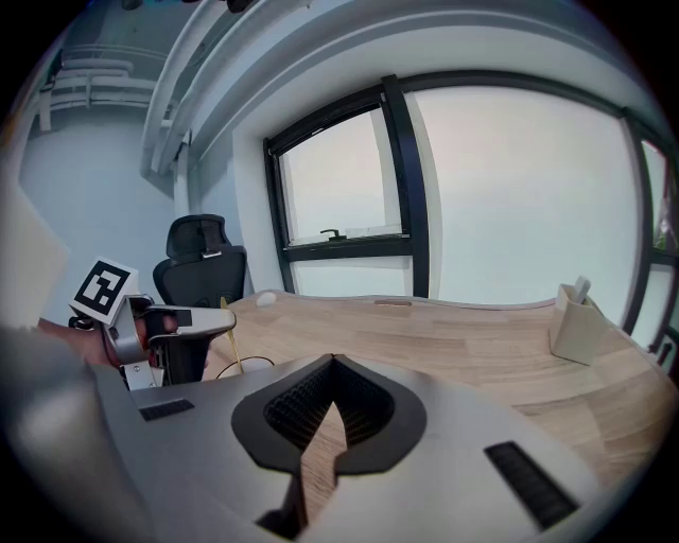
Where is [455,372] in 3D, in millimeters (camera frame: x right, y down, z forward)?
(184, 159, 197)

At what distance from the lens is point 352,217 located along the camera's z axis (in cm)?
85.3

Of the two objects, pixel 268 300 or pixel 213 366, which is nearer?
pixel 213 366

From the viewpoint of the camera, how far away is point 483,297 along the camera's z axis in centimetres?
63.5

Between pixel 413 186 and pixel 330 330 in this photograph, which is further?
pixel 413 186

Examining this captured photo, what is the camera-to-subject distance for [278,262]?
1.06 metres

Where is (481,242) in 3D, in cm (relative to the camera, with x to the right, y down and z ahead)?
(65.0, -14.0, 59.0)

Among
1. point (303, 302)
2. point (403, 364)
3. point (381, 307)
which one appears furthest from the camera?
point (303, 302)

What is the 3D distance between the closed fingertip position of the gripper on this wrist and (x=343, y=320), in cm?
32.1

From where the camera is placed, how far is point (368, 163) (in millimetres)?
731

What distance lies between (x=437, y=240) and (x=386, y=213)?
0.921 ft

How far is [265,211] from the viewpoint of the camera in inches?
37.78

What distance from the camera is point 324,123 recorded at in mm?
701

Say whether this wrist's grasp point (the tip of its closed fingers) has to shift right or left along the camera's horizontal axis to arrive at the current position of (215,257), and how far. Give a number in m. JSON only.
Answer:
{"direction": "left", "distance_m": 0.547}

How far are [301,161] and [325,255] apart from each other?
24.78 inches

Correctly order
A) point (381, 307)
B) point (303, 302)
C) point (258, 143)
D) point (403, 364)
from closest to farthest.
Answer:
point (403, 364)
point (381, 307)
point (303, 302)
point (258, 143)

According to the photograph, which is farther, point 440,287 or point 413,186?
point 440,287

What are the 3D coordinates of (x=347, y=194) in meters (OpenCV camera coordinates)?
(0.044, -0.430, 0.830)

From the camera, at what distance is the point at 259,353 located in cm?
31.3

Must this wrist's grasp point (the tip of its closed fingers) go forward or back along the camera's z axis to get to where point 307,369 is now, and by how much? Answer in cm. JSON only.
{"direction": "back", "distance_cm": 2.1}

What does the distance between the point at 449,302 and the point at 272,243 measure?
101.9 cm

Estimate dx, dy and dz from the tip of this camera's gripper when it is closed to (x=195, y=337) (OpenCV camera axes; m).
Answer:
(-0.151, 0.019, 0.028)

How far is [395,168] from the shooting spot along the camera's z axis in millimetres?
637

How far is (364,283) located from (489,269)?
2.127 feet

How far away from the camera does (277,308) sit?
0.55 m

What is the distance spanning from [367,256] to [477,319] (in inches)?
22.89

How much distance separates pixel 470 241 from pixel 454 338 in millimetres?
577
